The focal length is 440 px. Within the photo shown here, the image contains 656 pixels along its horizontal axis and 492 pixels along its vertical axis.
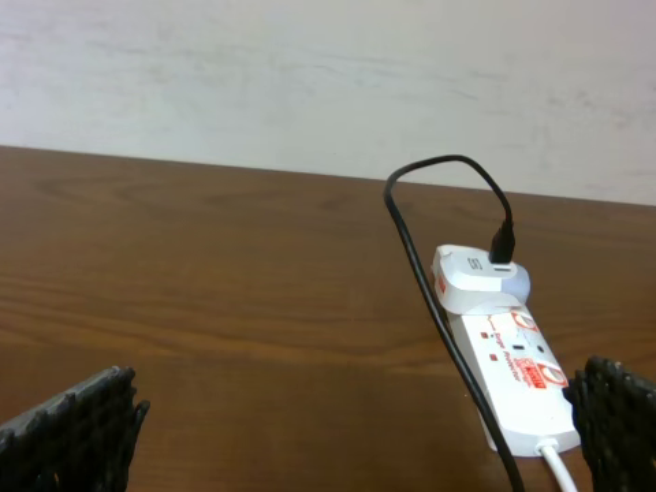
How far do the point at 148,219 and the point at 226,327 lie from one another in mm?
192

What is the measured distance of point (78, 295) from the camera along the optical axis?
0.363 m

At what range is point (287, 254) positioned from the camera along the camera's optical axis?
44.1 centimetres

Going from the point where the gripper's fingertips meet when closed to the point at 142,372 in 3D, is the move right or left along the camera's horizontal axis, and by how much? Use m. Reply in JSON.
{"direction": "left", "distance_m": 0.128}

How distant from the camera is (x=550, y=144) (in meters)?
0.593

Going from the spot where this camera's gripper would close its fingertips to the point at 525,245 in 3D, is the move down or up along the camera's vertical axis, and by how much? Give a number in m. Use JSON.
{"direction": "up", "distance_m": 0.035}

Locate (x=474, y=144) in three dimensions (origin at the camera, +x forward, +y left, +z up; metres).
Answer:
(0.594, -0.200, 0.138)

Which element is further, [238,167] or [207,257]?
[238,167]

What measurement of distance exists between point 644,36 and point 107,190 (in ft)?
2.197

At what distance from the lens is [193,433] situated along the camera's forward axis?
0.267m

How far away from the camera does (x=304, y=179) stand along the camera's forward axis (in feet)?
1.958

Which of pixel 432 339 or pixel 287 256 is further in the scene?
pixel 287 256

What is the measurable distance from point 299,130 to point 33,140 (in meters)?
0.354

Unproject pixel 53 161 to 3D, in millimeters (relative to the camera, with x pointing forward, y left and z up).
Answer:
(578, 352, 108)

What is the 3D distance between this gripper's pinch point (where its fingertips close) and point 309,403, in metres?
0.210

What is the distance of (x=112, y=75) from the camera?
550 millimetres

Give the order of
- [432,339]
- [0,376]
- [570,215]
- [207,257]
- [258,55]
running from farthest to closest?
[570,215], [258,55], [207,257], [432,339], [0,376]

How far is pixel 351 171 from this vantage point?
24.19 inches

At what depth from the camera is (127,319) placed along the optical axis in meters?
0.346

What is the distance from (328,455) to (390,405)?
5.7cm

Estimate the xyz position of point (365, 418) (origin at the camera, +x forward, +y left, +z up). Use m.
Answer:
(0.286, -0.024, -0.112)

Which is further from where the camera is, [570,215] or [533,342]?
[570,215]

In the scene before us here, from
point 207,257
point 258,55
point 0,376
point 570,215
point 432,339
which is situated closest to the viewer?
point 0,376

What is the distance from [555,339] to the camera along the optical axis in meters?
0.371

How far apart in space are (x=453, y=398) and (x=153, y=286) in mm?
257

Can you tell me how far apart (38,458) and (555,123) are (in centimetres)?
64.7

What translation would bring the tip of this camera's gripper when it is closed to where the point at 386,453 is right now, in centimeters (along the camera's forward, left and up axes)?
(17.1, -3.2, -9.1)
